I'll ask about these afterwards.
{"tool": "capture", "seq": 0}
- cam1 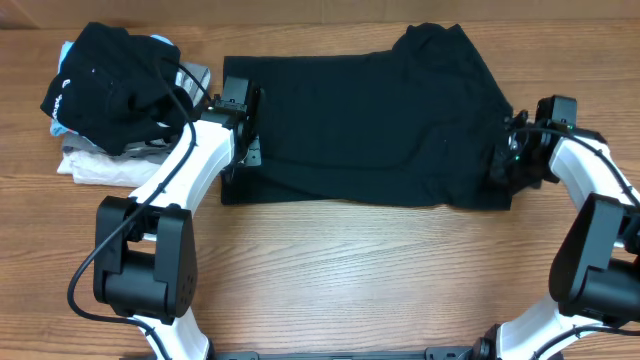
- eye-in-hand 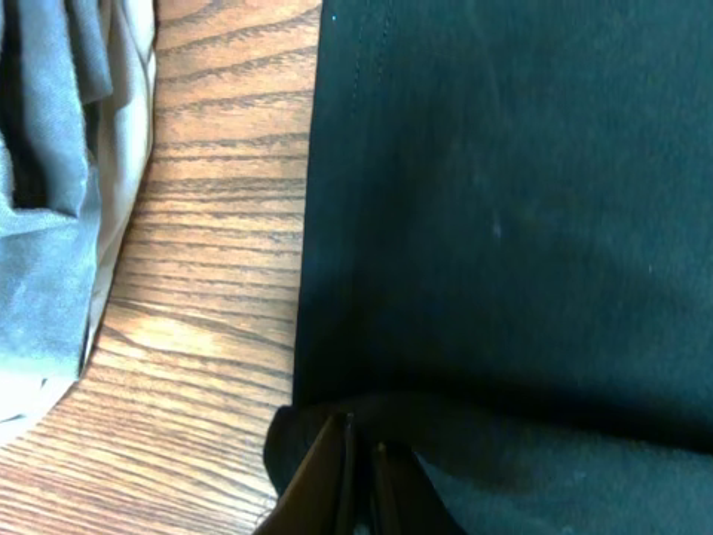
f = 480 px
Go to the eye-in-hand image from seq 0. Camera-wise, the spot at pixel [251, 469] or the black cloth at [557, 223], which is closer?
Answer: the black cloth at [557, 223]
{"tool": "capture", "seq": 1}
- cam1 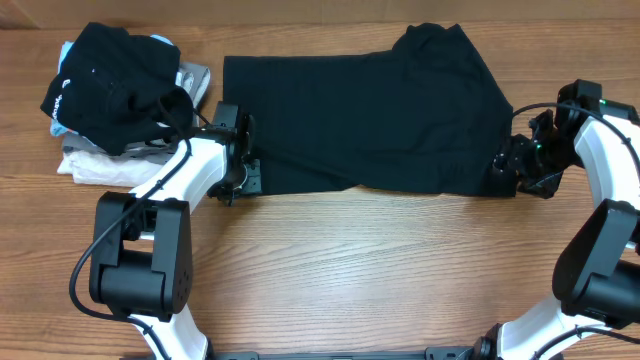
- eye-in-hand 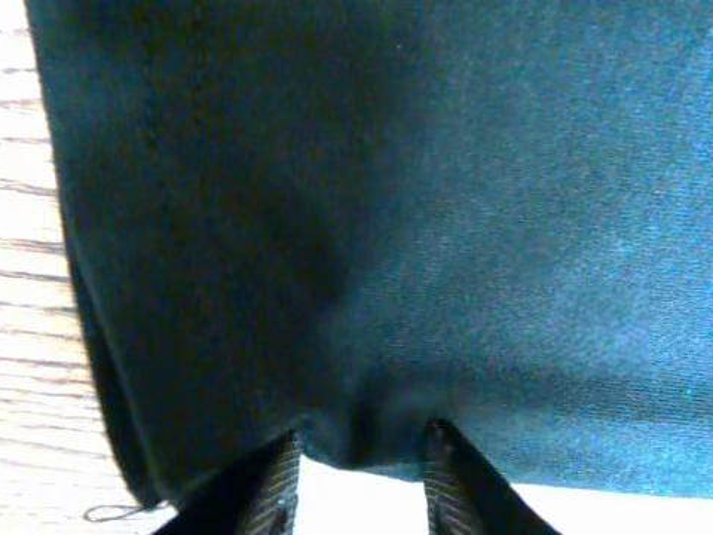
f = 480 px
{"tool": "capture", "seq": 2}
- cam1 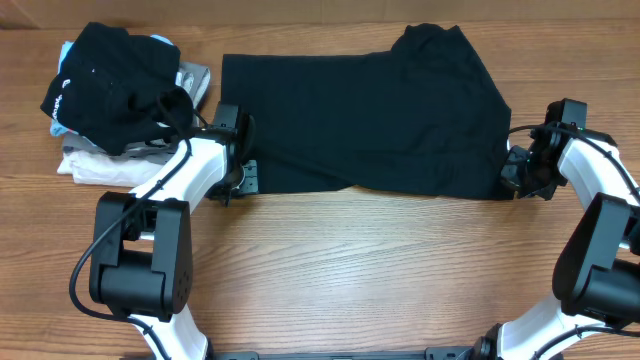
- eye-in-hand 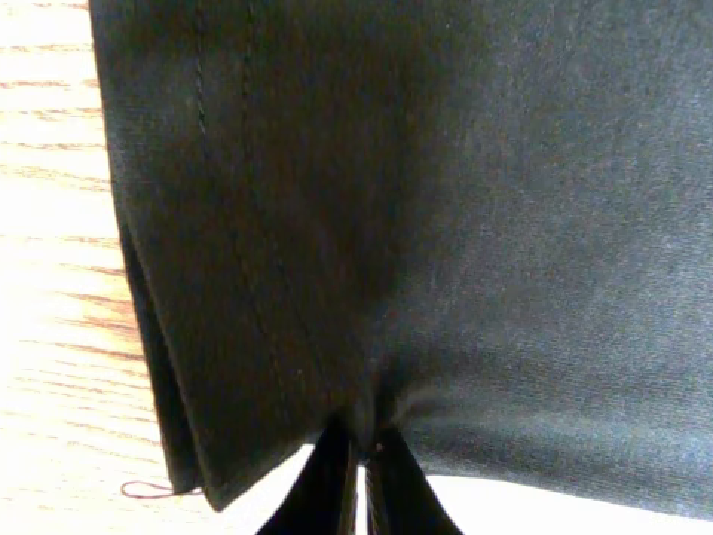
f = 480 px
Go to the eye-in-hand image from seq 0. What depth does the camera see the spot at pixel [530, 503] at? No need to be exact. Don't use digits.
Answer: fourteen centimetres
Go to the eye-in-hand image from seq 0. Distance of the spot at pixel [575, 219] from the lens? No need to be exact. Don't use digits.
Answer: thirteen centimetres
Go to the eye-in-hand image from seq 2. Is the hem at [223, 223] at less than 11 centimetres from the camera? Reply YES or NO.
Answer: YES
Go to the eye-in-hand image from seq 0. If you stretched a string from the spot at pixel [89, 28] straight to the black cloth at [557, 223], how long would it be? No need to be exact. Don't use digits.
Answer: thirteen centimetres
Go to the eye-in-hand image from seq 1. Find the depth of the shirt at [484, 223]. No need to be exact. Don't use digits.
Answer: eight centimetres
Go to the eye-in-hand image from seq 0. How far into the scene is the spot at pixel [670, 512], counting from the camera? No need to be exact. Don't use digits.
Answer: thirteen centimetres
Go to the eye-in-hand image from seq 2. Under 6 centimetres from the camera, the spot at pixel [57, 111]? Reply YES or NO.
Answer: NO
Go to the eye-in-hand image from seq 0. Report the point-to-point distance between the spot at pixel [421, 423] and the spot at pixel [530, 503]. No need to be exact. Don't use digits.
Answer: four centimetres
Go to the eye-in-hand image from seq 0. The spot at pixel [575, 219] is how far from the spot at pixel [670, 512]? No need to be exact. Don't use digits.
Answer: nine centimetres
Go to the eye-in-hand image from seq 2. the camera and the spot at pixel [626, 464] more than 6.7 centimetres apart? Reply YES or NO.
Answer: YES
